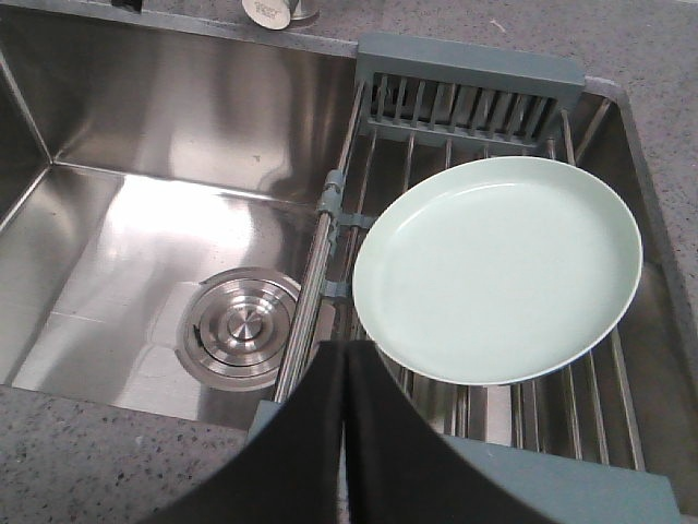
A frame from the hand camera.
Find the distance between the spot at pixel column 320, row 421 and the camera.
8.3 cm
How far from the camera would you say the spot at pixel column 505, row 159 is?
40.6 cm
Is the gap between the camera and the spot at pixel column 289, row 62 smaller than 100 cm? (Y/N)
Y
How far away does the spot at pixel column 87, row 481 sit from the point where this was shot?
23.5 cm
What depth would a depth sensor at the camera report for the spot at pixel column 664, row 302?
33.4 cm
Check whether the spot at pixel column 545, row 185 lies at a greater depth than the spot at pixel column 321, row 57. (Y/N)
N
